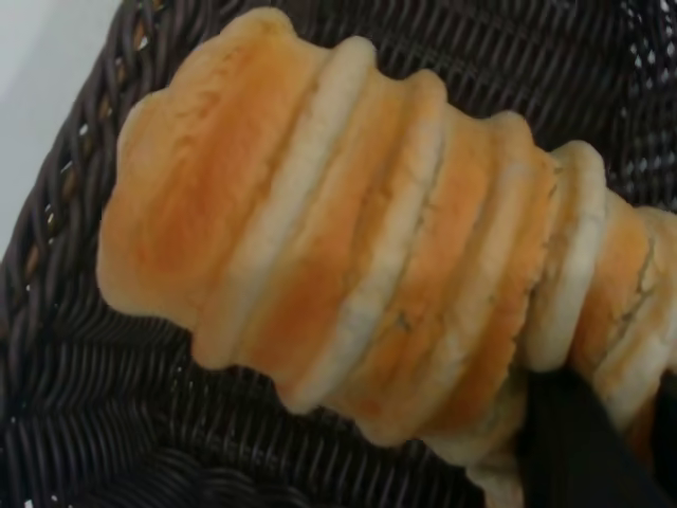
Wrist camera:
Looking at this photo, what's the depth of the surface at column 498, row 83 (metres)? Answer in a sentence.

The surface at column 498, row 83 lies at roughly 0.29 metres from the camera.

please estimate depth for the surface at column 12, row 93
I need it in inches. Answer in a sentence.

The camera is separated from the surface at column 12, row 93 by 11 inches.

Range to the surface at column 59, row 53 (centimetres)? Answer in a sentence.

Along the camera's viewing axis, the surface at column 59, row 53 is 28 centimetres out.

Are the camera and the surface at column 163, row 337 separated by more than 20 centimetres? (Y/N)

Y

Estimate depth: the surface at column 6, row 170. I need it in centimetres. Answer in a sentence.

The camera is separated from the surface at column 6, row 170 by 27 centimetres.

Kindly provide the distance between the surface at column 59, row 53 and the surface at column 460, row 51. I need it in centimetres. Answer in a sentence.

Measured point to point, the surface at column 59, row 53 and the surface at column 460, row 51 are 17 centimetres apart.

